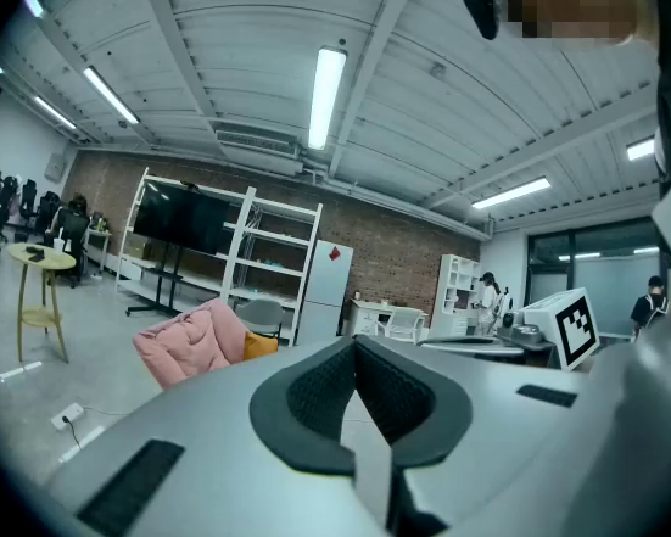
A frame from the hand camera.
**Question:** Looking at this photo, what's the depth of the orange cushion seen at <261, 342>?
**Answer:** 80.9 centimetres

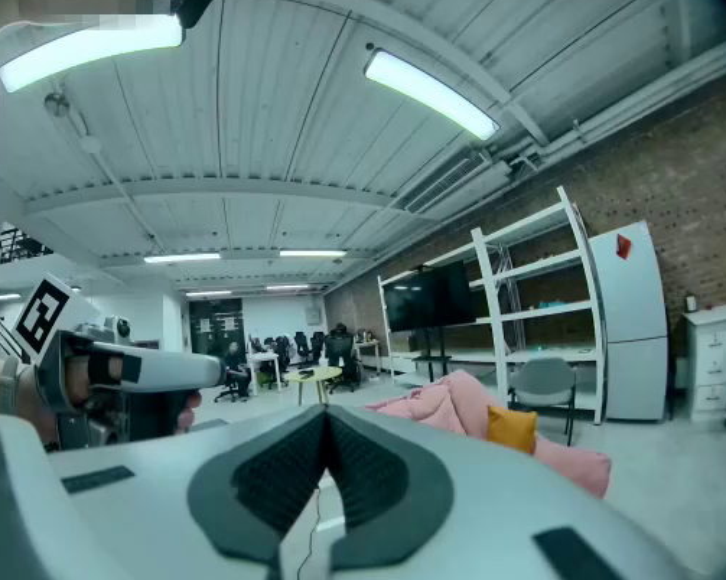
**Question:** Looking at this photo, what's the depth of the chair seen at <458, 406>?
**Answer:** 79.6 centimetres

